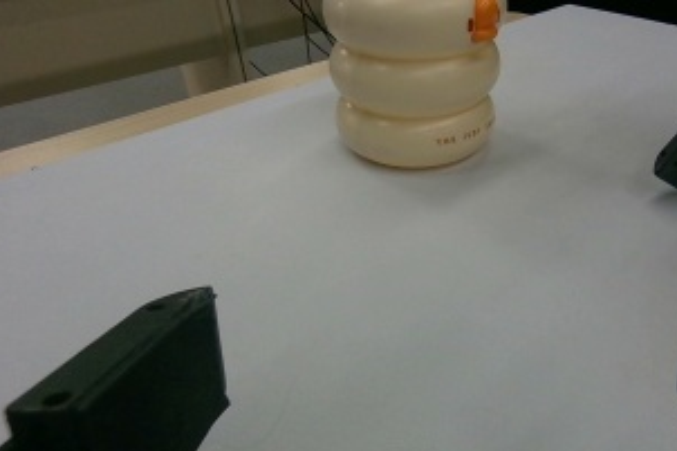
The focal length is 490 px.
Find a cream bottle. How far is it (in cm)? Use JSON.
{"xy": [413, 57], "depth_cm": 25.6}
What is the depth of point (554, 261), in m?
0.240
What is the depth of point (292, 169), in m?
0.310
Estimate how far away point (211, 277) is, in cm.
23.3
